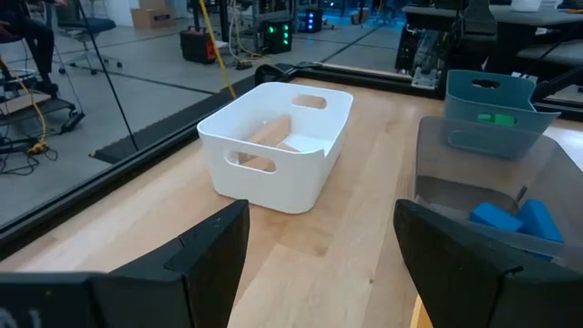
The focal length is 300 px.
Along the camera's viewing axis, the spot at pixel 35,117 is 2.44 meters out.
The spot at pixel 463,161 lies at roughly 0.37 meters from the camera.
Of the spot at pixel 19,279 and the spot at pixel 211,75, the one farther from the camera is the spot at pixel 211,75.
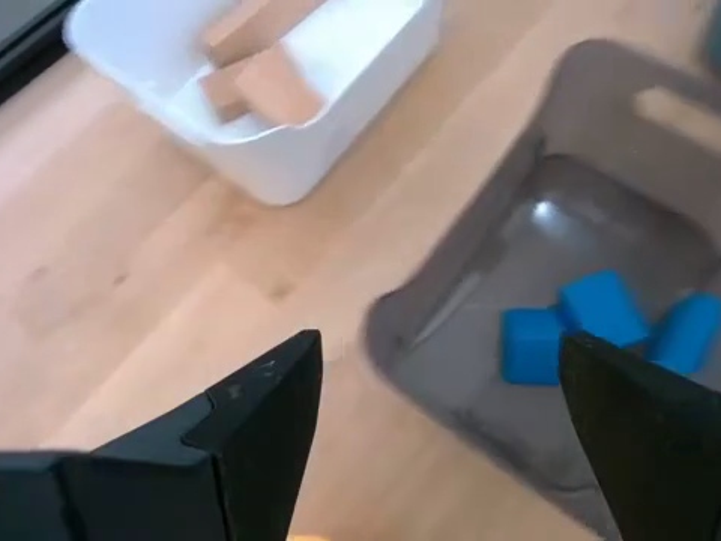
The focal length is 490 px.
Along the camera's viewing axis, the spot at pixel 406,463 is 0.24 meters out.
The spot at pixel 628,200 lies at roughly 0.28 meters from the camera.
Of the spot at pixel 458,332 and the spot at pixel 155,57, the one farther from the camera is the spot at pixel 155,57.
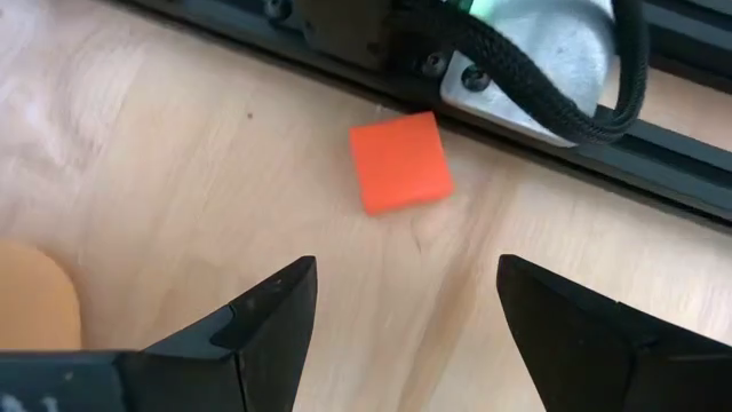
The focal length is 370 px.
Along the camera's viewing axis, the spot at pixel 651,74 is 0.14 meters out.
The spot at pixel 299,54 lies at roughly 0.13 meters from the camera.
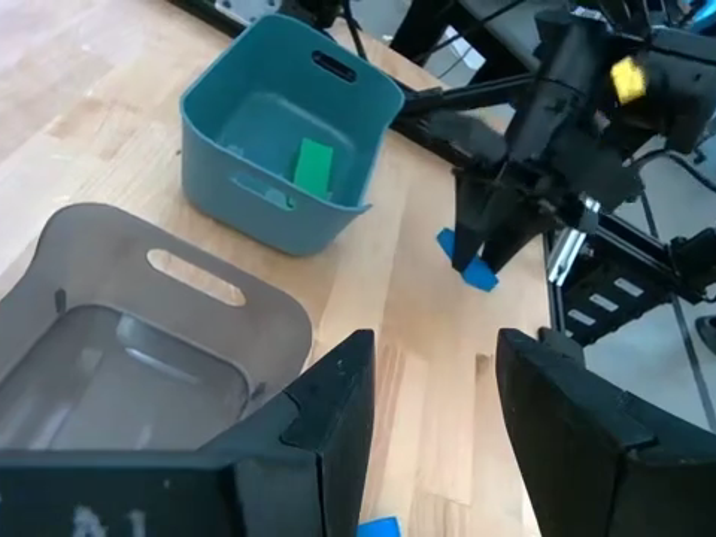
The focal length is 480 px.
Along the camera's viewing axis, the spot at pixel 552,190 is 0.35 meters out.
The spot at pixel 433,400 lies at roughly 0.37 meters from the camera.
